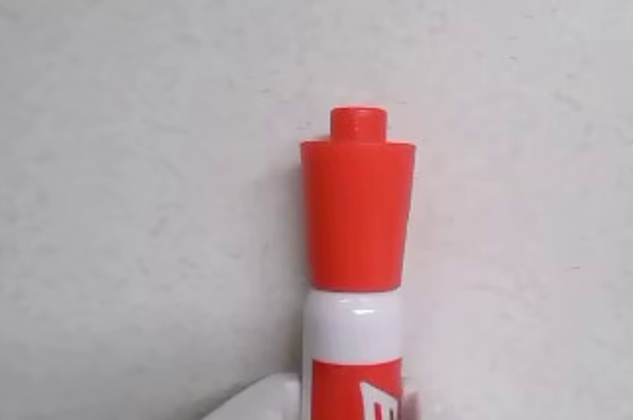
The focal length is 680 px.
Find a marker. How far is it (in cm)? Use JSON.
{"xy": [356, 175], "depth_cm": 10.9}
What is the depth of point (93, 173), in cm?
12.3
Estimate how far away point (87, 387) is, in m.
0.132
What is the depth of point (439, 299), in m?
0.125
